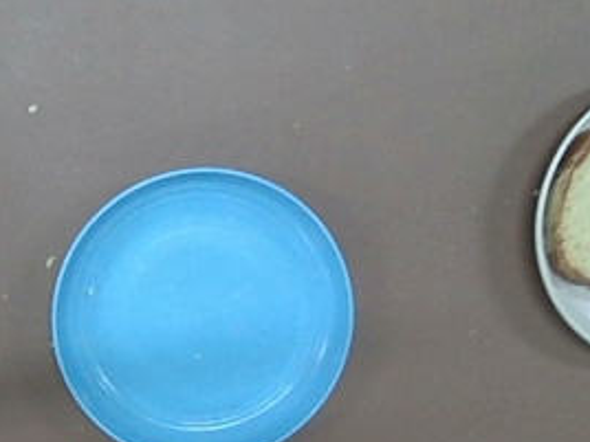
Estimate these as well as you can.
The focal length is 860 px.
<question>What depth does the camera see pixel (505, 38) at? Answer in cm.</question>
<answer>Roughly 61.3 cm.</answer>
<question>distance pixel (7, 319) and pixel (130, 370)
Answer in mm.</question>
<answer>That's roughly 90 mm.</answer>
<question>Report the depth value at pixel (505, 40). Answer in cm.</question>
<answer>That's 61.3 cm.</answer>
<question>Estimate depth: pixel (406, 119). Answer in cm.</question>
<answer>Around 60.2 cm.</answer>
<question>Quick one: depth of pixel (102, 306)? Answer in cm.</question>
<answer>It's roughly 55.7 cm from the lens.</answer>
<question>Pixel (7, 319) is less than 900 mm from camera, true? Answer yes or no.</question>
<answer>yes</answer>
